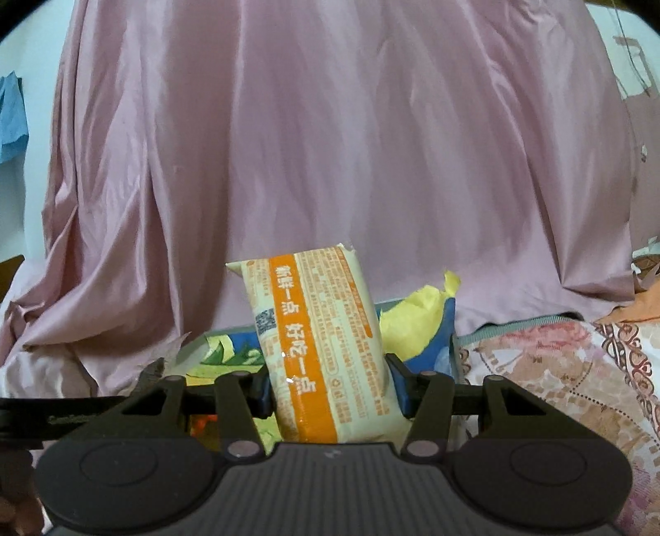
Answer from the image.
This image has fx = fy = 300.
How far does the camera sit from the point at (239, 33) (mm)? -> 396 millimeters.
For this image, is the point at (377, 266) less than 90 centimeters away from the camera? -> Yep.
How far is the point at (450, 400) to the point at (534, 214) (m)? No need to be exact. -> 0.44 meters.
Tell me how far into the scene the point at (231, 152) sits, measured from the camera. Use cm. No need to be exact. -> 46 centimeters.
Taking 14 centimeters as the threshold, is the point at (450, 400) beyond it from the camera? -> Nope.
